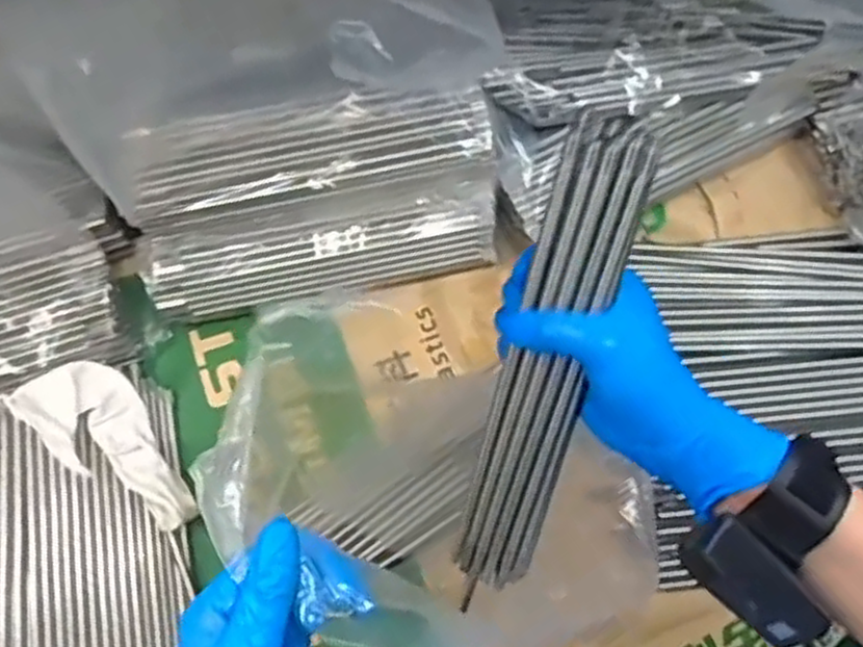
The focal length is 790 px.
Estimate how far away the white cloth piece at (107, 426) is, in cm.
61.4
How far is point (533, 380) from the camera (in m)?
0.415
